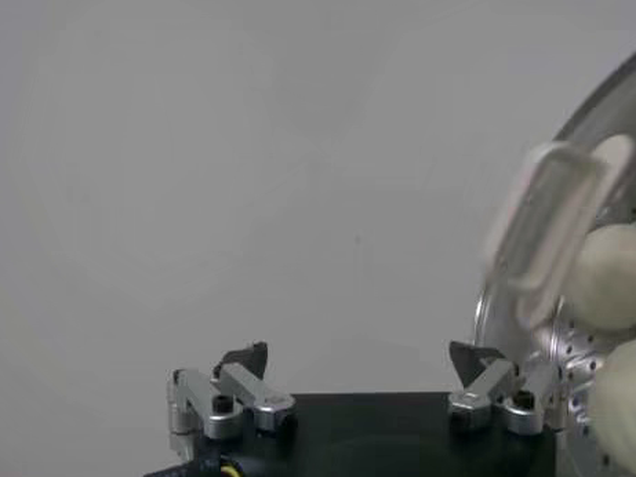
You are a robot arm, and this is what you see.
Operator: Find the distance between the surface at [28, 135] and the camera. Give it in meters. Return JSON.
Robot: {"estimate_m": 0.567}
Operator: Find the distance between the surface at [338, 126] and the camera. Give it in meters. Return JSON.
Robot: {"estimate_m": 0.544}
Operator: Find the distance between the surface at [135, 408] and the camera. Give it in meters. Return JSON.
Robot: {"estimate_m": 0.592}
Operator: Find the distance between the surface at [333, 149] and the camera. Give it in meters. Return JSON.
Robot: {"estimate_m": 0.548}
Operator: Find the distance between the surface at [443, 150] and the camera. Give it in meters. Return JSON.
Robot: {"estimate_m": 0.544}
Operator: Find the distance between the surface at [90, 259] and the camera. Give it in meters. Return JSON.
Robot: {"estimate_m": 0.579}
